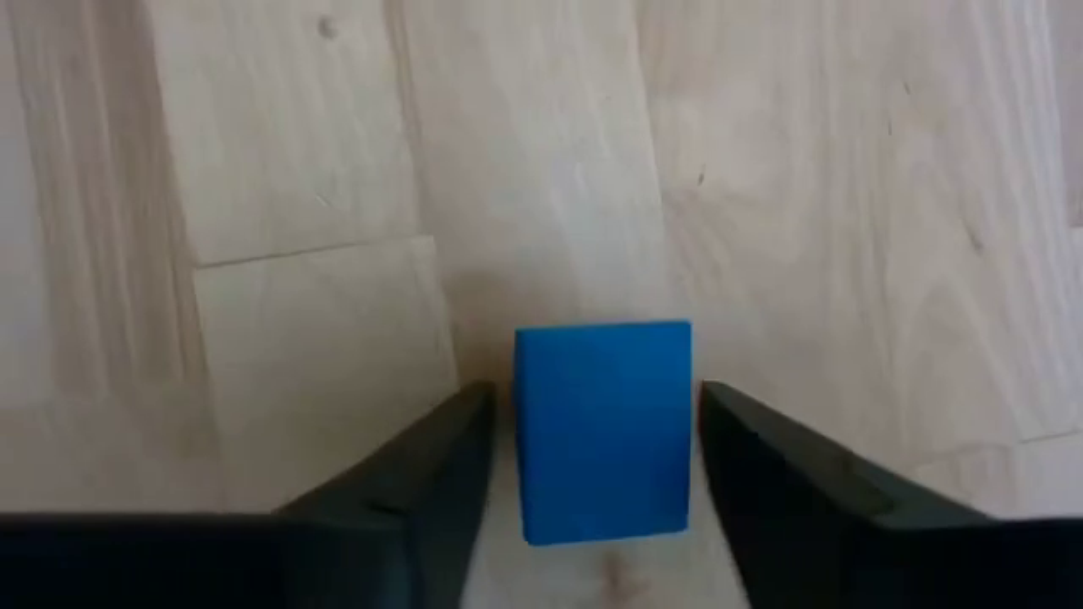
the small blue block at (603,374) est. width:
1.1 inches
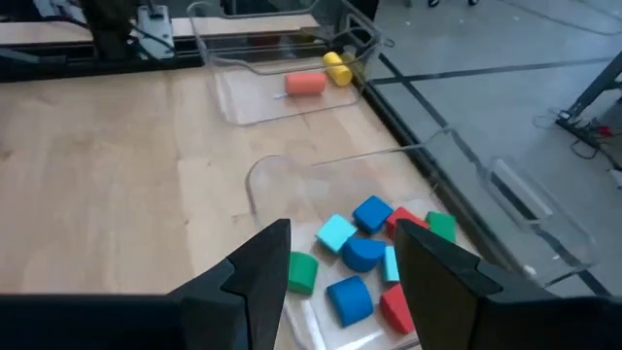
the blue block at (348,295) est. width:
1.3 inches
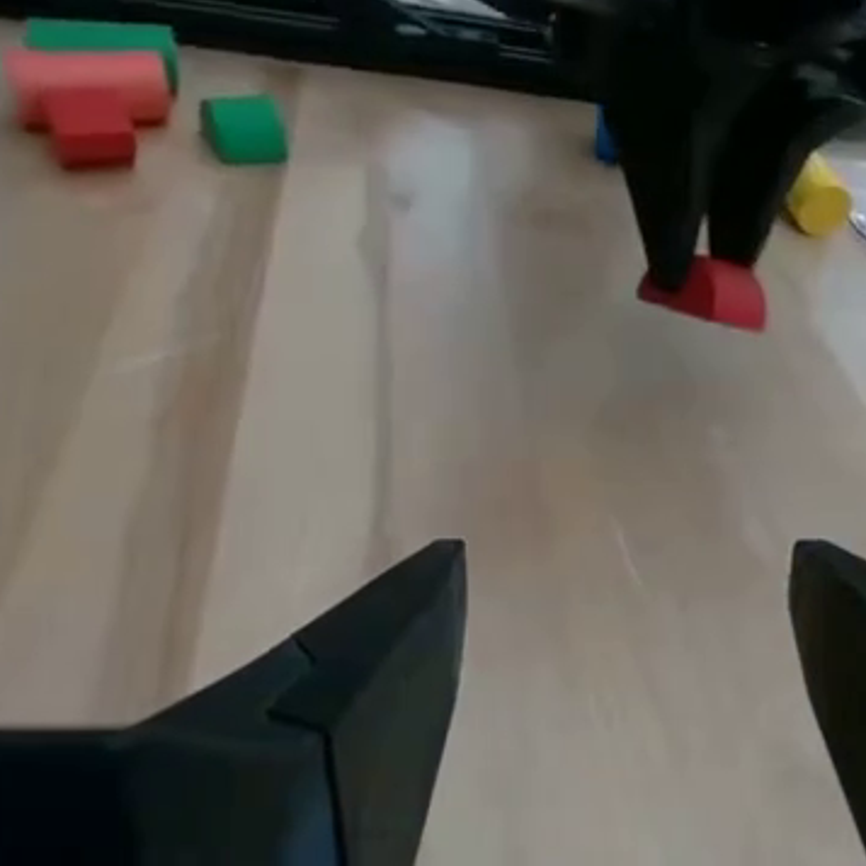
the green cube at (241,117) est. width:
1.4 inches
